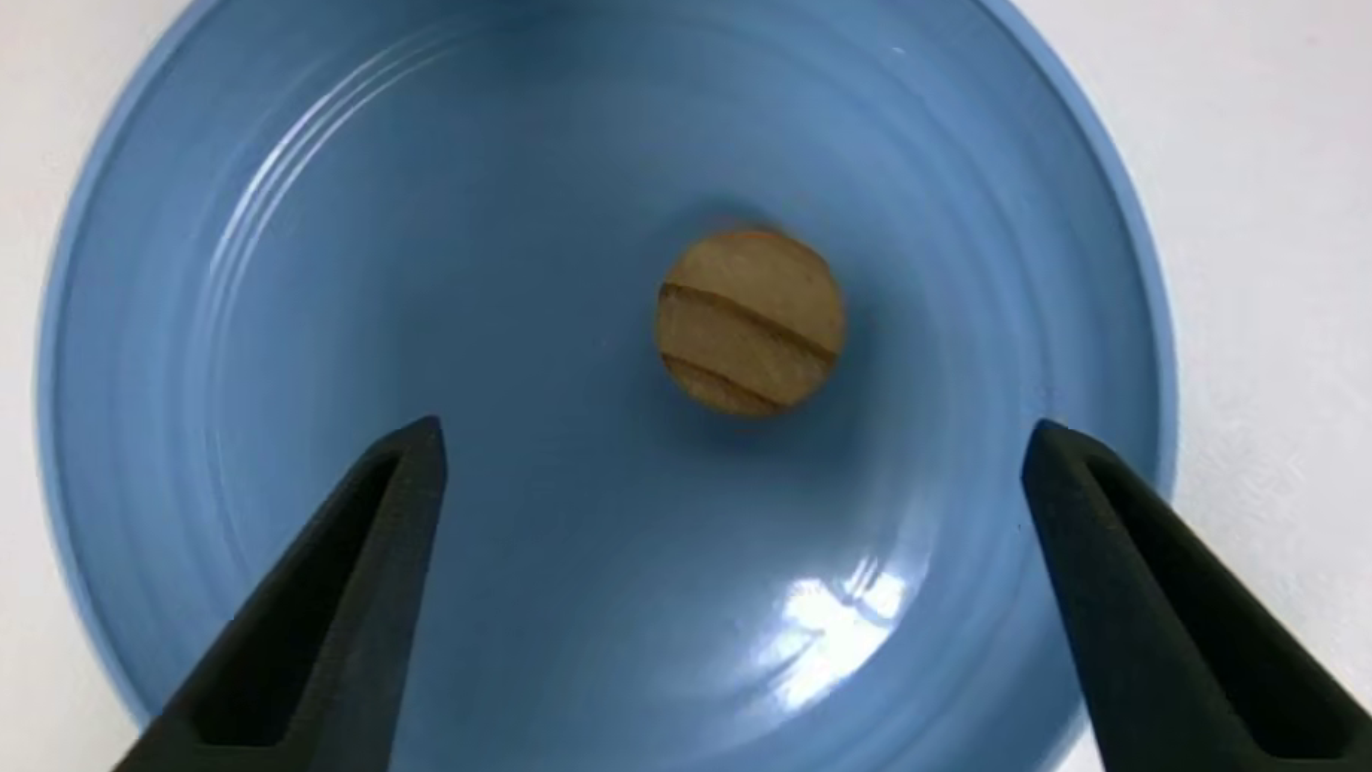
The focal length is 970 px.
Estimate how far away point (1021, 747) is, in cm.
17.1
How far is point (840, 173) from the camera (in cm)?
17.6
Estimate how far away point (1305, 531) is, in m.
0.18
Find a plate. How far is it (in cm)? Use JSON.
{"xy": [741, 707], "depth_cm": 19.4}
